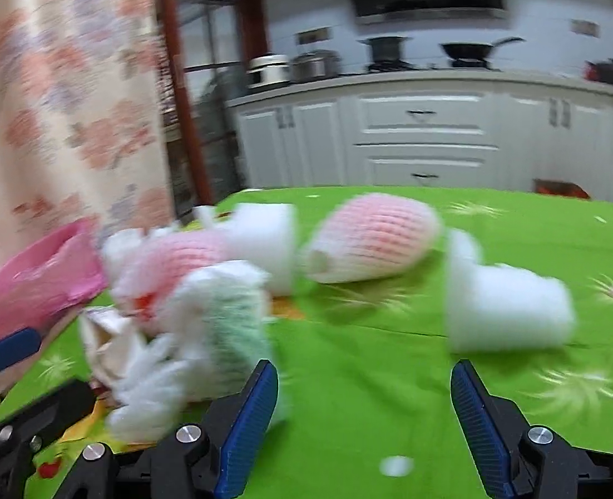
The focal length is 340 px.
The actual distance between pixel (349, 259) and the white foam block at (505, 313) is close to 11.2 centimetres.
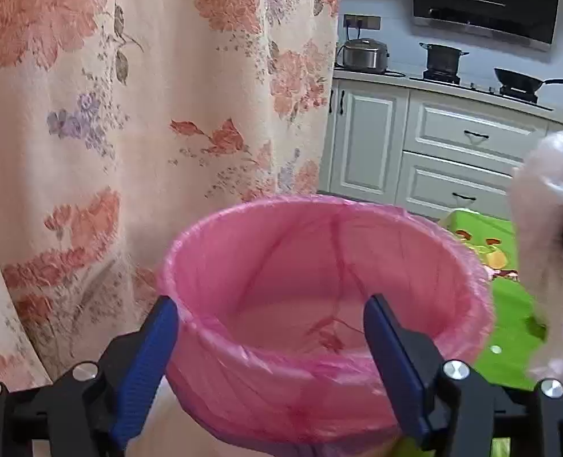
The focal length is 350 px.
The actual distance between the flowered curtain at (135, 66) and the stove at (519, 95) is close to 193.7 centimetres.
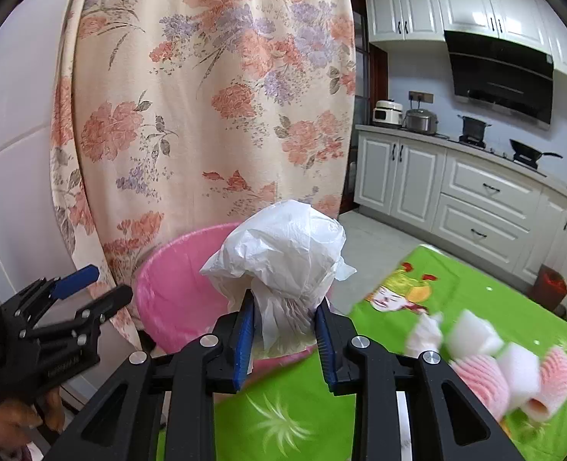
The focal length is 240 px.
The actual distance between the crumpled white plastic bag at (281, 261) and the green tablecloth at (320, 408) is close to 18.9 centimetres.
